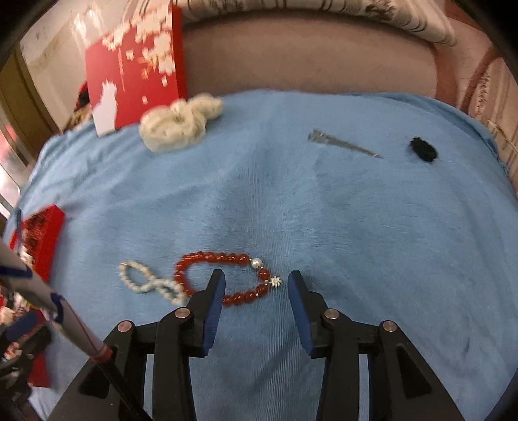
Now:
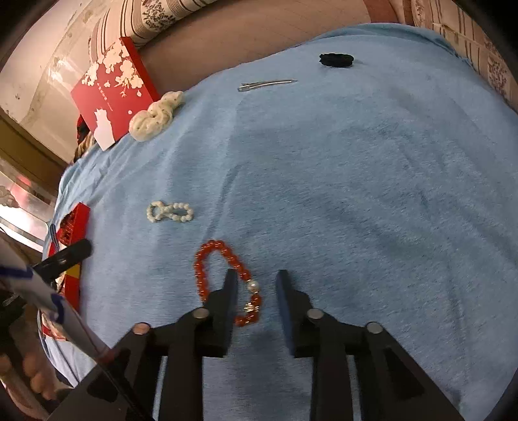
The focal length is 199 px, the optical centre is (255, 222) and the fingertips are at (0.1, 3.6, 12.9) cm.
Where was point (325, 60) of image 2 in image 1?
[417, 148]
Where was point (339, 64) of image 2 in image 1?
[426, 157]
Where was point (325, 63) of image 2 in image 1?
[415, 151]
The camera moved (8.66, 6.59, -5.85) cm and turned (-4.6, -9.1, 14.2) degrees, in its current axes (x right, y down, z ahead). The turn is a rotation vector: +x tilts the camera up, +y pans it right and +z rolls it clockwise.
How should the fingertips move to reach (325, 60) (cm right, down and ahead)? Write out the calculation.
In image 1: (417, 148)
Lens distortion: too large to triangulate
Depth by eye ≈ 18.0 cm
Right of the camera ≈ 9.0 cm
Down from the camera ≈ -21.0 cm
From the fingertips = (right, down, depth) - fingertips = (9.0, -21.0, 18.0) - (0.1, 3.6, 12.9) = (8.9, -24.6, 5.1) cm
Is that point where the fingertips would close? no
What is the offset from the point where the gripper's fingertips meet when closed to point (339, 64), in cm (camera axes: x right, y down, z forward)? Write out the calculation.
In image 1: (426, 157)
Lens distortion: too large to triangulate
Depth by eye ≈ 17.8 cm
Right of the camera ≈ 10.8 cm
Down from the camera ≈ -20.4 cm
From the fingertips = (right, down, depth) - fingertips = (10.8, -20.4, 17.8) - (0.1, 3.6, 12.9) = (10.7, -24.0, 4.9) cm
Is that point where the fingertips would close? no
